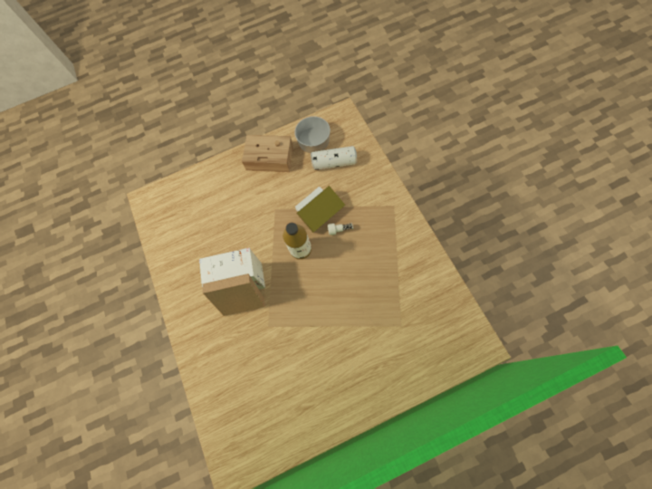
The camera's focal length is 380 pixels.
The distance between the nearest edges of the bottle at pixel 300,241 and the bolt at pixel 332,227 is 0.059 m.
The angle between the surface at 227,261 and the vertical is 90 degrees.
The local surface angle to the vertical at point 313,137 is 90 degrees.
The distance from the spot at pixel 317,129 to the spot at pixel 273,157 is 0.180 m.
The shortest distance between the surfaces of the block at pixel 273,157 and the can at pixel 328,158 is 0.065 m.
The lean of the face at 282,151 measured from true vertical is 89 degrees.
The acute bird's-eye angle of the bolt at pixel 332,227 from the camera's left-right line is 9 degrees.
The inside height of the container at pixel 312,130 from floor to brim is 0.043 m.
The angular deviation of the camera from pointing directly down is 21 degrees.
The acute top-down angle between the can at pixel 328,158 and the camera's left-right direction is 7 degrees.
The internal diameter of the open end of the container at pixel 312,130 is 0.103 m.
